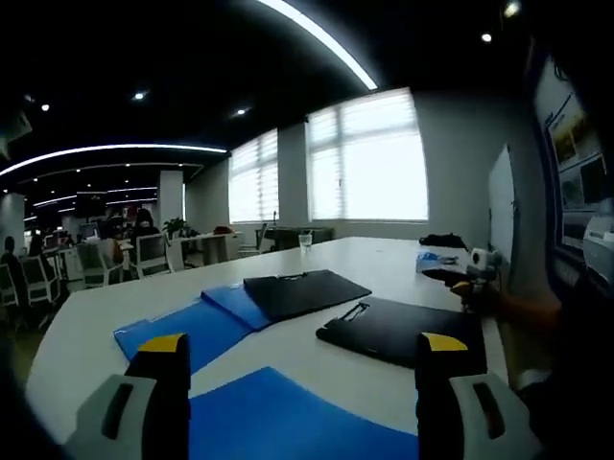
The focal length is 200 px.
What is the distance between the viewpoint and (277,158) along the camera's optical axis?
3558mm

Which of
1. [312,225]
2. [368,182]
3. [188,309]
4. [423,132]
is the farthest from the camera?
[312,225]

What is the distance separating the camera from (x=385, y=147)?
87.06 inches

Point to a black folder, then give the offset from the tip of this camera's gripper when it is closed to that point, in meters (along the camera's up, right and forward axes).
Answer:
(305, 289), offset (-0.087, 0.004, 0.467)

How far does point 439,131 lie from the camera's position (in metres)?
1.685

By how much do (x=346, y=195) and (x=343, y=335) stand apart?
2568mm

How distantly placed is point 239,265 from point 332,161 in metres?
2.358

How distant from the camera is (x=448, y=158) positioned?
169.8 centimetres

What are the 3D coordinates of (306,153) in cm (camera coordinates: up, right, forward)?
(146.7, 2.5, 308.7)

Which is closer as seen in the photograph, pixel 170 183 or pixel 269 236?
pixel 269 236

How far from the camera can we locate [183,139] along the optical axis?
3609 mm

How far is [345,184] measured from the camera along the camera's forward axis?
2.702 metres

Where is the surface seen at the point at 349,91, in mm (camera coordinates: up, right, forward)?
(2265, 666, 2337)

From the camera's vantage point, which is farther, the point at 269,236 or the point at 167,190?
the point at 167,190

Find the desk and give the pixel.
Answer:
[384, 255]

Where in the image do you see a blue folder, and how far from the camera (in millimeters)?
(278, 414), 181 millimeters

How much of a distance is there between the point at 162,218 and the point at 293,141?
461.2 cm

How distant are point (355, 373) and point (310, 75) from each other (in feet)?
10.870

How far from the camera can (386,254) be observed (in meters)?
1.133

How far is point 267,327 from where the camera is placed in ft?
1.347
